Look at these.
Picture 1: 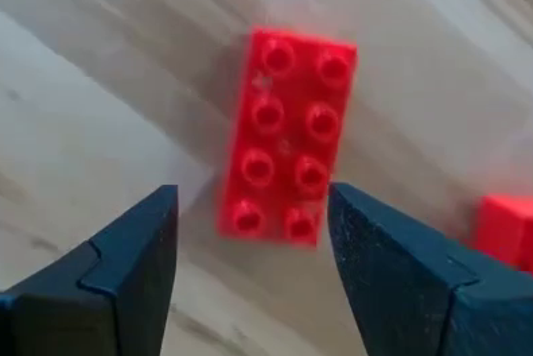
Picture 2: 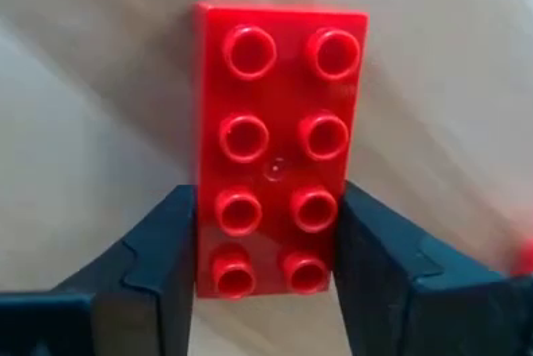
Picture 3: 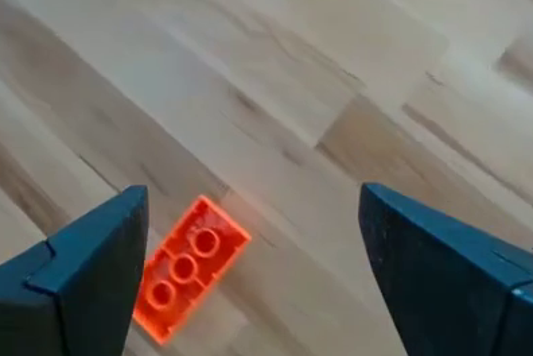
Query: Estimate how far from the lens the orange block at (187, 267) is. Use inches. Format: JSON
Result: {"value_in": 8.2}
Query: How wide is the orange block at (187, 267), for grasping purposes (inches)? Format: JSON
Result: {"value_in": 1.3}
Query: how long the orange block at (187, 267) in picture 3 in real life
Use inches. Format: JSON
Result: {"value_in": 2.6}
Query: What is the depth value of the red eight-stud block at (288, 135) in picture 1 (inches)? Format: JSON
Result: {"value_in": 5.1}
